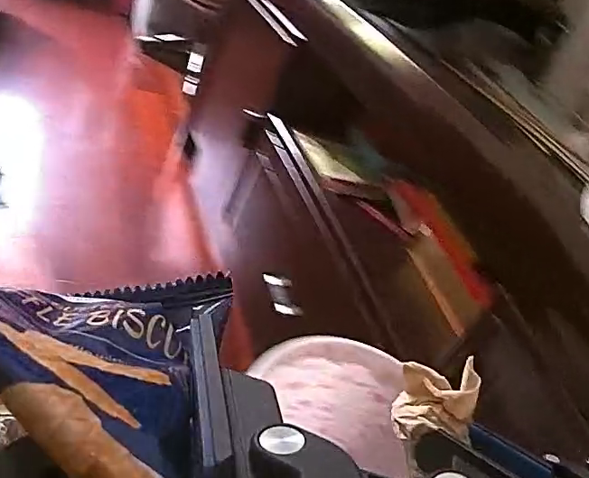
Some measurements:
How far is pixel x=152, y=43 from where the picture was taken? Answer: 197.0 cm.
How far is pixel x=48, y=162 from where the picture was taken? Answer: 125.6 cm.
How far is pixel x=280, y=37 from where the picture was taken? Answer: 101.2 cm.
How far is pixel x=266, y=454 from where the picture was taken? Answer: 8.3 cm.
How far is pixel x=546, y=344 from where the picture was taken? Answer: 46.9 cm.
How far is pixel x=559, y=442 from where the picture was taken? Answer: 43.5 cm.
